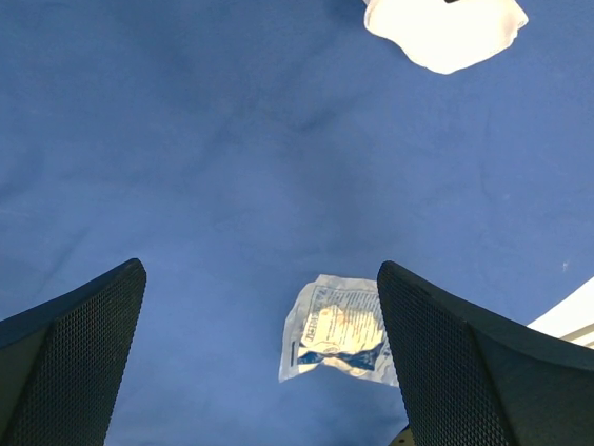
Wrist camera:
Input: I need to know whether the plastic bag at <335, 328> is less than 20 in from the hand's fingertips.
Output: yes
